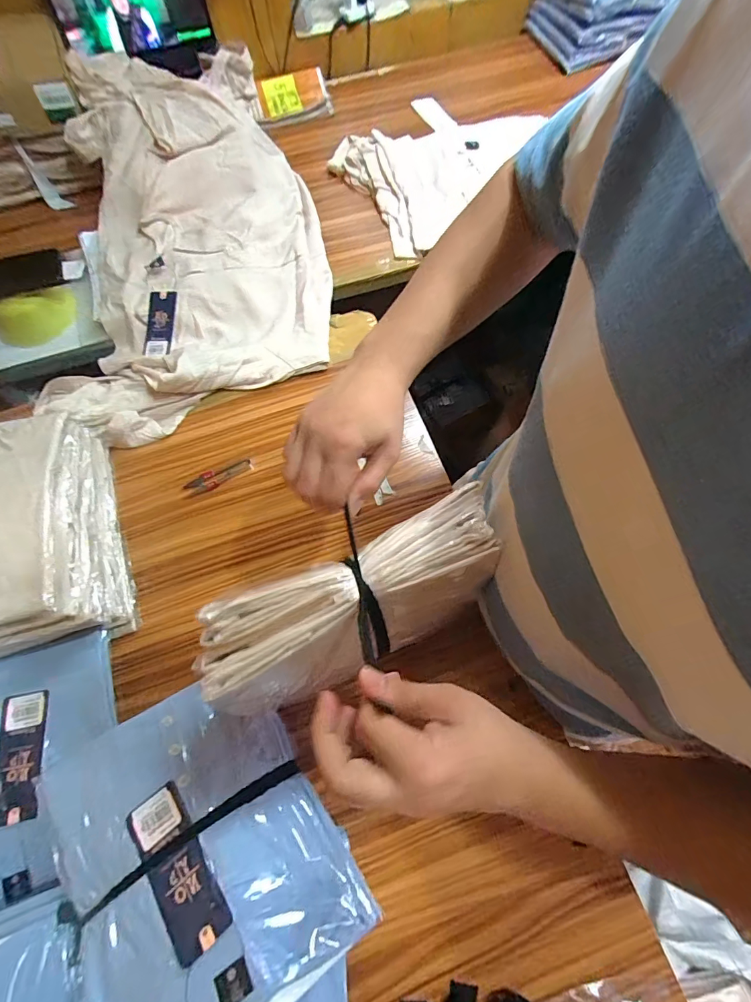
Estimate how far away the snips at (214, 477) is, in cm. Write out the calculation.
Opposite edges: (185, 492), (251, 459)
Physical span ≈ 10.6 cm
Span in the image = √((251 - 185)² + (492 - 459)²) = 74 px
Focal length ≈ 420 px
Distance from the camera = focal length × physical span / span in the image = 420 × 10.6 / 74 = 60.2 cm
